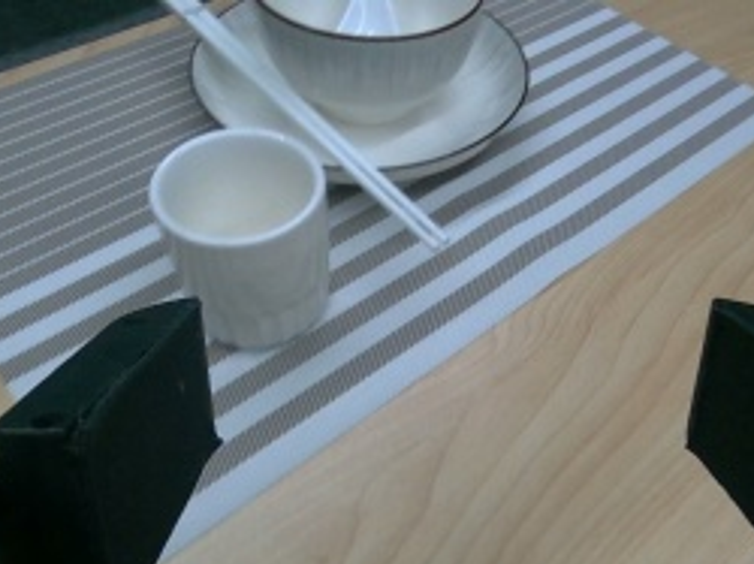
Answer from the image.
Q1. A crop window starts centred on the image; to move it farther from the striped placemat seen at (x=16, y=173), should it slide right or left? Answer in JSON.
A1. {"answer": "right"}

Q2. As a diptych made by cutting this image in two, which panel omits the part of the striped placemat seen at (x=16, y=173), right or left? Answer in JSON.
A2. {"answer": "right"}

